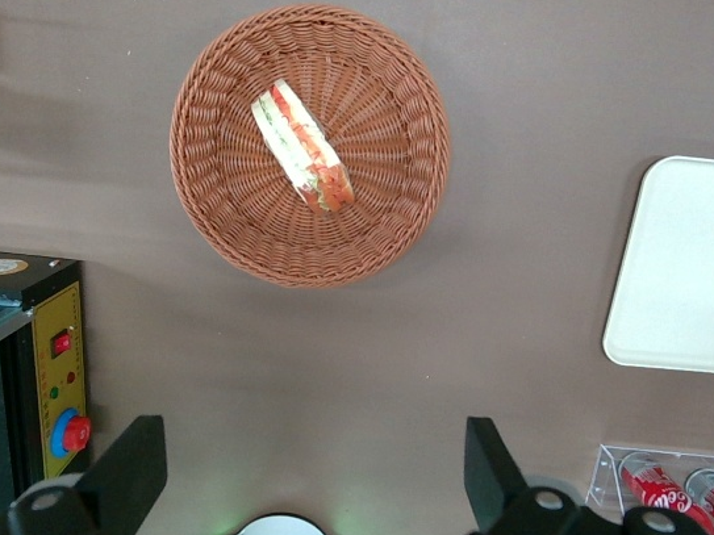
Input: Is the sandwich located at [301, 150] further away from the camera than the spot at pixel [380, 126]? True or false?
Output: False
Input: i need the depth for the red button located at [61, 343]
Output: 59.8 cm
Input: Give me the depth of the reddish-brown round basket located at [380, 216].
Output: 59.3 cm
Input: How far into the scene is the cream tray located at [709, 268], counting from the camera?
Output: 62.0 cm
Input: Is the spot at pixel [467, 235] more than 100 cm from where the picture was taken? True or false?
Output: False
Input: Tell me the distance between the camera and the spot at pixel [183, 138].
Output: 53.1 cm
